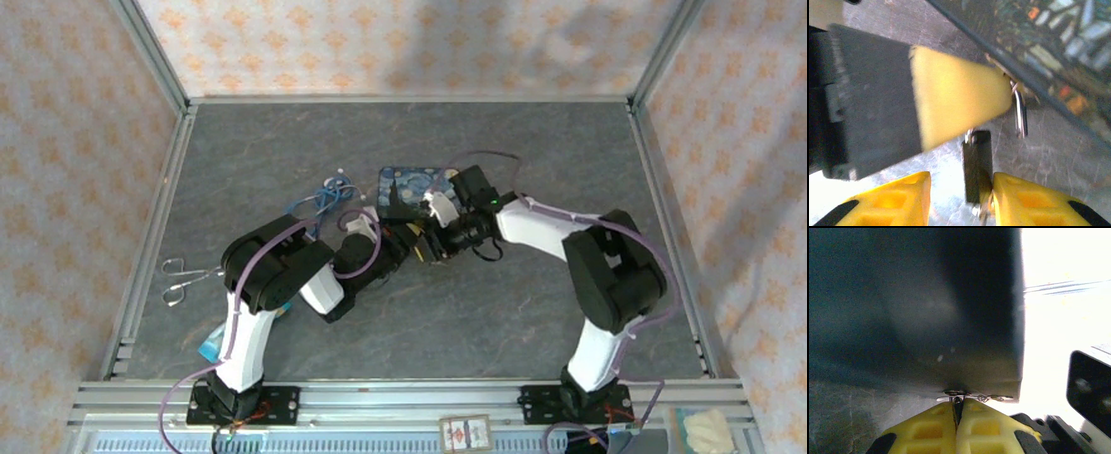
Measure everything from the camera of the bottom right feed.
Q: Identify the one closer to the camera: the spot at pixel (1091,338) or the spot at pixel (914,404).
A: The spot at pixel (914,404) is closest.
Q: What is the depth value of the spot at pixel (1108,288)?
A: 25.9 inches.
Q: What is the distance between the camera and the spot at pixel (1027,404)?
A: I'd say 24.6 inches.
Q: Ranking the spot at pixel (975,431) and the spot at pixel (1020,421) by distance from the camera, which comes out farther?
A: The spot at pixel (1020,421) is further.
